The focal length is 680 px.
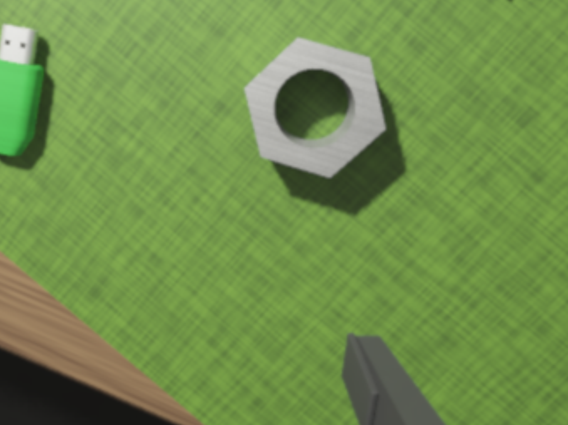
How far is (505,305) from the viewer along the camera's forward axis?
208mm

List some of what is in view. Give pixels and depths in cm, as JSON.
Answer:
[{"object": "plug", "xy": [10, 92], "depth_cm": 18.4}, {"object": "nut", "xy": [339, 141], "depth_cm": 18.0}]

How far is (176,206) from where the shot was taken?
20.1 cm

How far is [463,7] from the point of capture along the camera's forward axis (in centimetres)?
19.0

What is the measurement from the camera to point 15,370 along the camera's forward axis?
2.470ft

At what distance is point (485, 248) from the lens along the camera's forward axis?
205 mm

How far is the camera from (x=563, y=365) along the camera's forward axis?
212 mm
